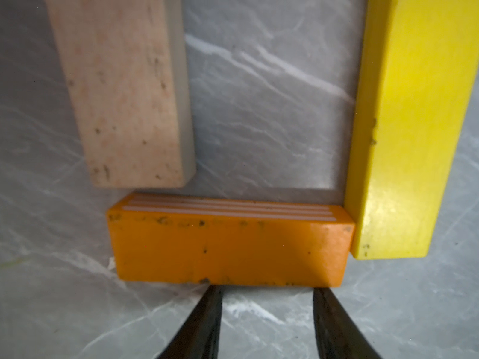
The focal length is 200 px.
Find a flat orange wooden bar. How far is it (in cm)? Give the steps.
Position in the image: (231, 249)
Opposite edges: (110, 235), (349, 247)
Size in pixels = √((349 − 110)² + (247 − 235)²) = 239 px
Physical size ≈ 8.5 cm
Depth = focal length × physical size ÷ size in pixels = 200 × 8.5 ÷ 239 = 7.1 cm
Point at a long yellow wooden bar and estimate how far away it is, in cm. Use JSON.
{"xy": [405, 140], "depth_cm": 6.6}
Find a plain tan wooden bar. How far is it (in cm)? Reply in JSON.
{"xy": [125, 93], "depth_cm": 5.6}
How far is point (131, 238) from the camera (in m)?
0.07
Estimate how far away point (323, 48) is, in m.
0.07
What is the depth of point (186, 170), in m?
0.07
